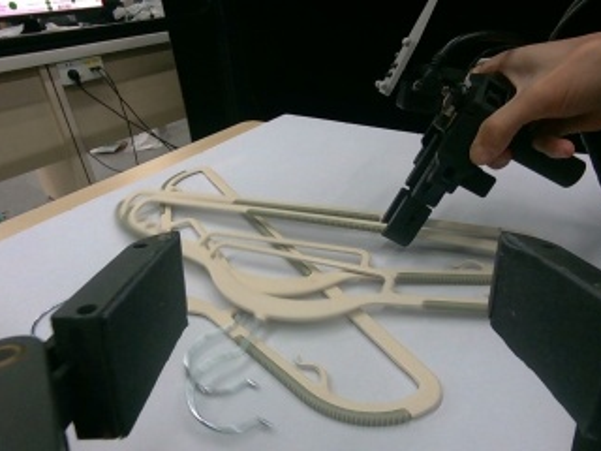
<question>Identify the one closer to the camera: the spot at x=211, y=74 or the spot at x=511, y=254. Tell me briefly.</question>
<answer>The spot at x=511, y=254, I think.</answer>
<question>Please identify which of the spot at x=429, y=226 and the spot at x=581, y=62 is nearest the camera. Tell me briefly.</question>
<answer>The spot at x=581, y=62, I think.</answer>
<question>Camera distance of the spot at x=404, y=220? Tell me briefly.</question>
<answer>Its depth is about 330 mm.</answer>
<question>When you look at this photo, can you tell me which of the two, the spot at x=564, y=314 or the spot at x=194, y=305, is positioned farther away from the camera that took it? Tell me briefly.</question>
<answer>I'd go with the spot at x=194, y=305.</answer>
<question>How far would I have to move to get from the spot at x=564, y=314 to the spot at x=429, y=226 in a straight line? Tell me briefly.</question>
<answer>Roughly 315 mm.</answer>
